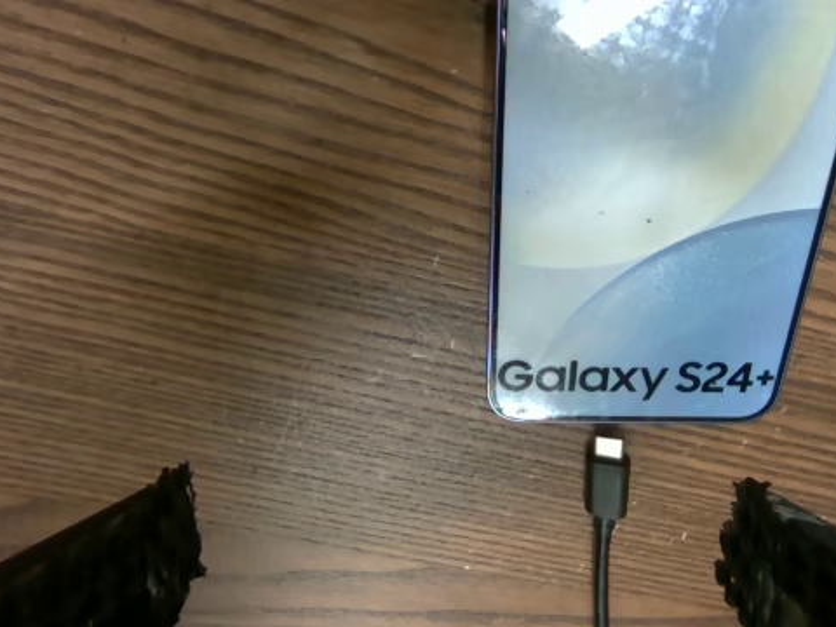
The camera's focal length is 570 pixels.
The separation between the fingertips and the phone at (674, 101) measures 9 cm.
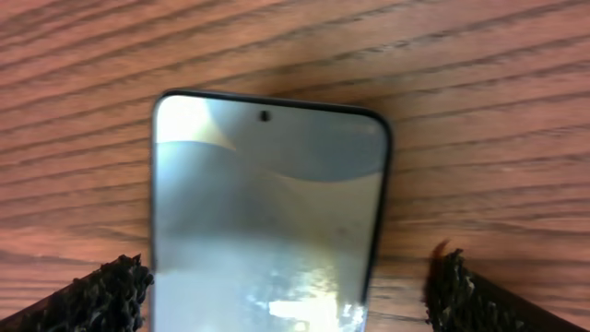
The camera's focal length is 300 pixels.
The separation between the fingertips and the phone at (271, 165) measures 4 cm.
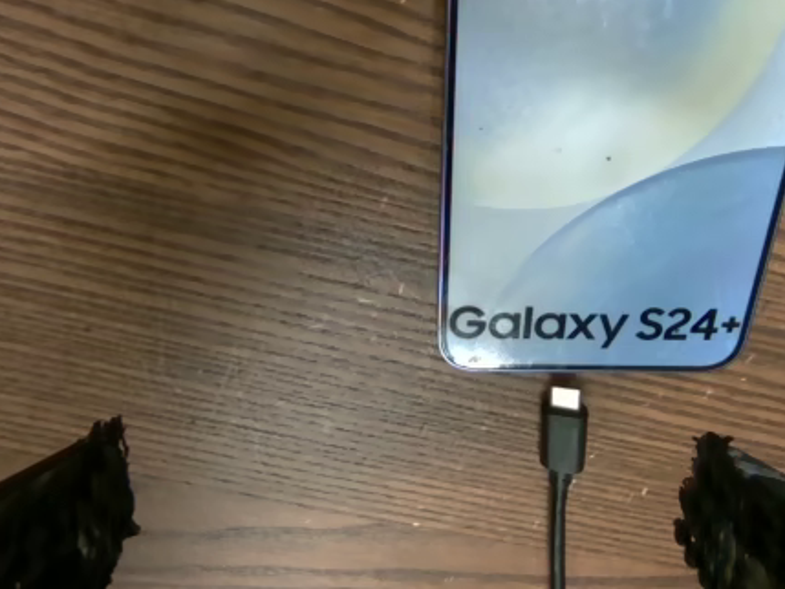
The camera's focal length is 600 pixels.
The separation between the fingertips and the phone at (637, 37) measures 9 cm.
